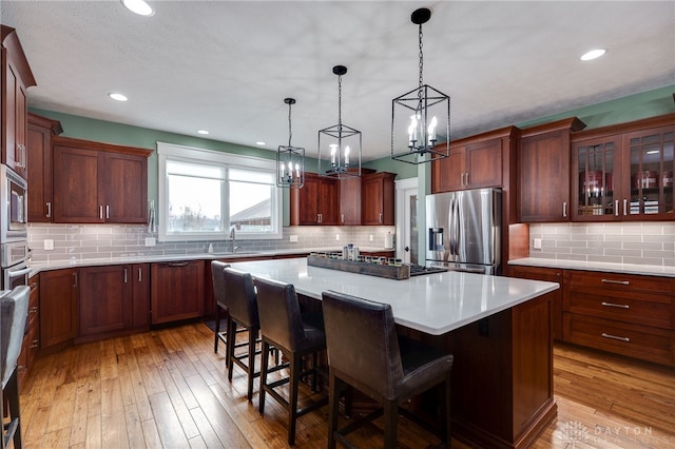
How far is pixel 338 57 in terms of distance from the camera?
8.32ft

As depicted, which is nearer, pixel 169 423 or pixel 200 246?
pixel 169 423

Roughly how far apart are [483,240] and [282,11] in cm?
311

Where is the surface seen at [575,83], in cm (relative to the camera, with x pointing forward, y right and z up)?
(305, 224, 133)

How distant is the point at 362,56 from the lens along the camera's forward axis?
2.53m

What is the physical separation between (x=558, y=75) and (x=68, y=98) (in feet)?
15.6

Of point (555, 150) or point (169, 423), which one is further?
point (555, 150)

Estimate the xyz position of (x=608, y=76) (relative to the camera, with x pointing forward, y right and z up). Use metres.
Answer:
(2.90, 2.42, 1.33)

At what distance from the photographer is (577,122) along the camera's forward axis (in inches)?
138

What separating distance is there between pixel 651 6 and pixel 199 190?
5.00 metres

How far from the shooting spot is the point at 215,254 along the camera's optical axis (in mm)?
4547

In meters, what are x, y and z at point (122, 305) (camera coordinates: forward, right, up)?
(3.73, -2.48, -0.93)

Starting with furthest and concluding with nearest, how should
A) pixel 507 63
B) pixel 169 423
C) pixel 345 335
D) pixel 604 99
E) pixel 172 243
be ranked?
1. pixel 172 243
2. pixel 604 99
3. pixel 507 63
4. pixel 169 423
5. pixel 345 335

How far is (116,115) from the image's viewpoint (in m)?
3.83

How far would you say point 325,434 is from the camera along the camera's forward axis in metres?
1.98

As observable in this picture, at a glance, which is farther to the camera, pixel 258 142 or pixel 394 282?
pixel 258 142

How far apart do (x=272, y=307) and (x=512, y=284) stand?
153 cm

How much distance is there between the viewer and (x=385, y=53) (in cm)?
248

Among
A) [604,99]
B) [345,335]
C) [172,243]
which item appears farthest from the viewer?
[172,243]

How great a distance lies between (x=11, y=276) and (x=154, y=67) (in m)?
1.85

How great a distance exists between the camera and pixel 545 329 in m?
2.06

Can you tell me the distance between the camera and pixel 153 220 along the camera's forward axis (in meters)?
4.39

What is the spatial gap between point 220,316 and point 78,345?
153 cm
